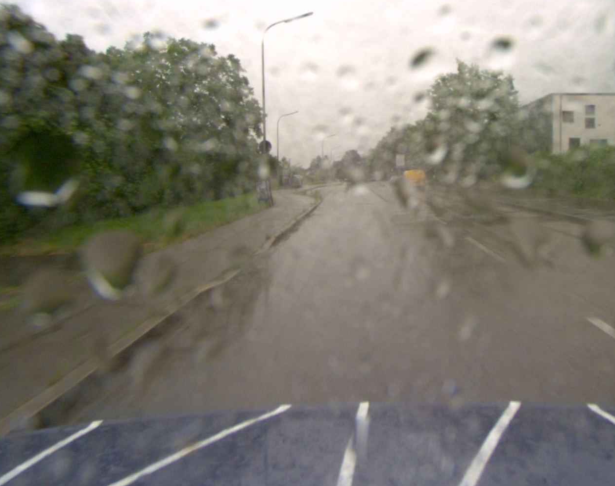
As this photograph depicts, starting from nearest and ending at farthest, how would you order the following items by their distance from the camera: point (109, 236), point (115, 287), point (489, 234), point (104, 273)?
1. point (115, 287)
2. point (104, 273)
3. point (109, 236)
4. point (489, 234)

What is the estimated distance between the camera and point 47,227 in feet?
36.6

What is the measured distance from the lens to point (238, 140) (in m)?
32.4

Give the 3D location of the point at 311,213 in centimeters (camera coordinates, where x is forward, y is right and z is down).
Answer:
(1878, 32, -130)

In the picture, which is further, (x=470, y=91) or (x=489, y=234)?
(x=470, y=91)

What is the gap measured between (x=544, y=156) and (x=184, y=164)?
22.8 metres

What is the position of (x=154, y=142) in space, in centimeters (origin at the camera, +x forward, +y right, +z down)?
(1628, -527, -364)

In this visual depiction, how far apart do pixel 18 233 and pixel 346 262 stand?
6793 millimetres

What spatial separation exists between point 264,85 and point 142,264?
1364 cm

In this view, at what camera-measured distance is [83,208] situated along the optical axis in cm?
1248

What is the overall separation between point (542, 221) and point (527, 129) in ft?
142

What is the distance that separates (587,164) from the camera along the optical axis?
19647 millimetres

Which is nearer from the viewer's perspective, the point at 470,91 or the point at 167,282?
the point at 167,282

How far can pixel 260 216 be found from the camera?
655 inches

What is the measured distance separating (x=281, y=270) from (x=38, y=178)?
5.85 meters

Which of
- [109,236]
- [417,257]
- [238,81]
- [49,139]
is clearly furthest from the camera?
[238,81]

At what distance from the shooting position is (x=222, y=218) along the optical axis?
14058 millimetres

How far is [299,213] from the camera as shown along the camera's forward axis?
18.0 m

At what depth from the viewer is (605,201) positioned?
17.6 metres

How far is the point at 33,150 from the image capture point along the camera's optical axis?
32.7ft

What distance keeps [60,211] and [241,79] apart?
25.0m

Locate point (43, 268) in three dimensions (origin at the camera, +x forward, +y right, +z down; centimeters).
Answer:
(845, -441, 36)

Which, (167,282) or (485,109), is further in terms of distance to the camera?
(485,109)
